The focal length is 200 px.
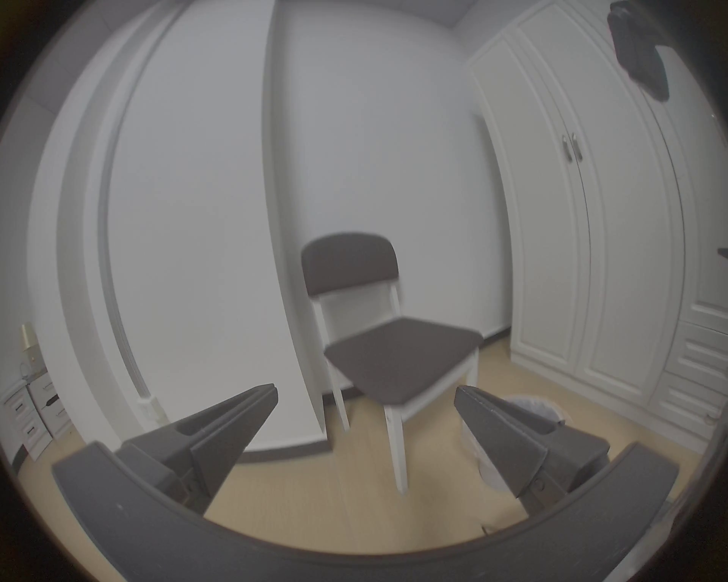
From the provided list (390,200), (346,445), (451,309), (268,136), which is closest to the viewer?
(268,136)

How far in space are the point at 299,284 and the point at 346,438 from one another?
67.7cm

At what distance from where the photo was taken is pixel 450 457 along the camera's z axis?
1.693 ft

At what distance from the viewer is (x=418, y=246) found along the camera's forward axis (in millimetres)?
930

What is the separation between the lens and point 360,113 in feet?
2.462

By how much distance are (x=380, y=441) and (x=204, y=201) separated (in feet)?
3.317

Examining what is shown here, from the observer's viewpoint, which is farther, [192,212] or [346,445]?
[346,445]

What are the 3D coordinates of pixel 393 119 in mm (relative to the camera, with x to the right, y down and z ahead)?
(148, -883, 796)

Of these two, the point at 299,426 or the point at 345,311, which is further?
the point at 345,311

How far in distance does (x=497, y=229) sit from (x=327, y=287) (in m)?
1.133

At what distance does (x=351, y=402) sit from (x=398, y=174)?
45.19 inches

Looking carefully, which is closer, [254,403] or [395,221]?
[254,403]

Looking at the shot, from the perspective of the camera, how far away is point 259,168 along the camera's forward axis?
17.77 inches

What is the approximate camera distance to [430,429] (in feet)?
2.177

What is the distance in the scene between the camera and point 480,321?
1132mm

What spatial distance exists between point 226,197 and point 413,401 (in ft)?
2.302

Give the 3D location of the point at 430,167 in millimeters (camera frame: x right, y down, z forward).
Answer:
(342, -645, 888)

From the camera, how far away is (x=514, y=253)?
832 millimetres

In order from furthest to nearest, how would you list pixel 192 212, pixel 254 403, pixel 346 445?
pixel 346 445 → pixel 192 212 → pixel 254 403

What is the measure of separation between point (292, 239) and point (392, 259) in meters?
0.420

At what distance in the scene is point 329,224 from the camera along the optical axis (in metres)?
0.800

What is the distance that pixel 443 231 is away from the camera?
96.0 centimetres

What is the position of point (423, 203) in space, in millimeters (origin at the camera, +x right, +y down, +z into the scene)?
(292, -437, 905)
